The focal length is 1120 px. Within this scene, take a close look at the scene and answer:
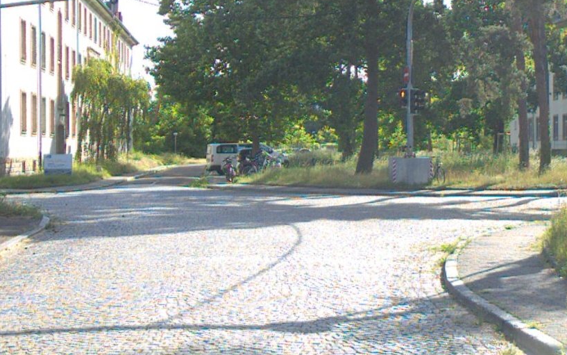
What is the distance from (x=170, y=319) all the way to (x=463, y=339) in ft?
8.62

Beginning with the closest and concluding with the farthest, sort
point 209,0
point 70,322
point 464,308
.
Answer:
point 70,322 < point 464,308 < point 209,0

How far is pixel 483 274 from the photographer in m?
13.3

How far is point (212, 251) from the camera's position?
1666 cm

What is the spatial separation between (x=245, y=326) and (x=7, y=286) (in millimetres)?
4230

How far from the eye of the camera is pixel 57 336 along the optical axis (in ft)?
30.5

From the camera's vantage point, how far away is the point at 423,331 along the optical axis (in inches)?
382

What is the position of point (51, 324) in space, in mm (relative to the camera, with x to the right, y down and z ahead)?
(-2055, 1236, 9936)

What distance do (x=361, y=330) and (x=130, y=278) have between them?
460 cm

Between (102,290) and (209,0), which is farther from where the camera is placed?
(209,0)

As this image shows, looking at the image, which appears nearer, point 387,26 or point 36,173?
point 387,26

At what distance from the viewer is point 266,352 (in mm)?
8618

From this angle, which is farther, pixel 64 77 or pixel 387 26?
pixel 64 77

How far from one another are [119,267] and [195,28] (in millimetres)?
45107

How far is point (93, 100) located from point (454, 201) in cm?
4186

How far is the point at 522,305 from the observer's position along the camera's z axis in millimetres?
10678

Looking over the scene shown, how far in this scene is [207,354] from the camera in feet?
27.7

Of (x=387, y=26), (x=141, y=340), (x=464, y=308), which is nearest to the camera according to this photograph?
(x=141, y=340)

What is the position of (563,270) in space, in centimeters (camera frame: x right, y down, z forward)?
(330, 105, 1330)

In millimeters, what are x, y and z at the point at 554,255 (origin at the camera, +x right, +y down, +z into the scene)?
(3531, 961, 14651)

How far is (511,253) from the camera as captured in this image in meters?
15.8

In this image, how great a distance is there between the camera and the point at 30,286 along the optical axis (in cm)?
1302

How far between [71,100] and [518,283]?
61.1 m
